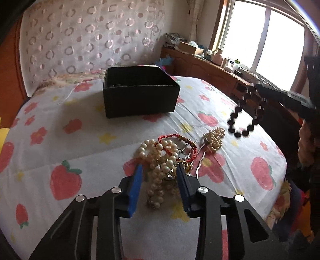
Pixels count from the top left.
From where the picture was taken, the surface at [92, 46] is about 1.256 m away.
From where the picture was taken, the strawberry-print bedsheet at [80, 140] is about 0.154 m away.
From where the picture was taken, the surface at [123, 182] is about 0.086 m away.
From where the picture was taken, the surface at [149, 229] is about 0.096 m away.
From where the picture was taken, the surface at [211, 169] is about 0.160 m away.
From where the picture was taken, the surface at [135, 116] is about 0.213 m away.
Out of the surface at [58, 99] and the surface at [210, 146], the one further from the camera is the surface at [58, 99].
